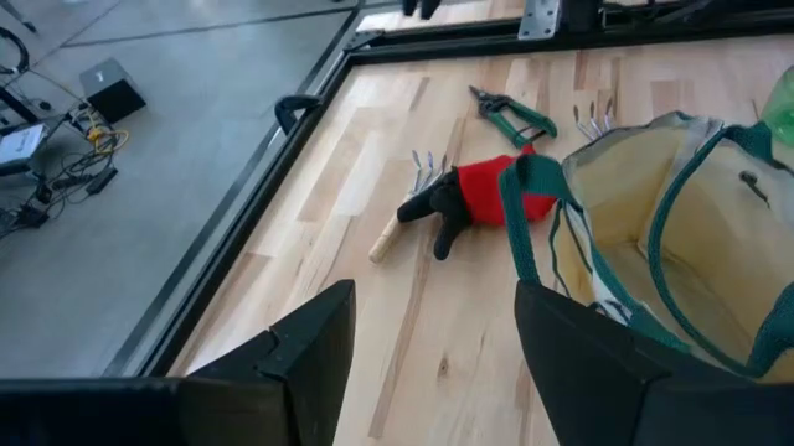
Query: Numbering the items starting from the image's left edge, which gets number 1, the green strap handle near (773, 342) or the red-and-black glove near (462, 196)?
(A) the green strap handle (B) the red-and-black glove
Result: B
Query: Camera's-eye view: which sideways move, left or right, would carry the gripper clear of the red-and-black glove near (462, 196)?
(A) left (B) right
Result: A
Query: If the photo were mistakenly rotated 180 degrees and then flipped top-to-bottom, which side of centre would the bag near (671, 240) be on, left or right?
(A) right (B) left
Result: B
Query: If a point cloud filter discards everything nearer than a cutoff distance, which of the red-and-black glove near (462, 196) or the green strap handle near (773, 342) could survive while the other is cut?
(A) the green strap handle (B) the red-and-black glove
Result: B
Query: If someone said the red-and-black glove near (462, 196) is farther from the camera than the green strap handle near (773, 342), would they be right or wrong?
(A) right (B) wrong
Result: A
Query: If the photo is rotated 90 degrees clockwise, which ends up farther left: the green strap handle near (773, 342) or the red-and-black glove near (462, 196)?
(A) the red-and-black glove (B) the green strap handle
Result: B
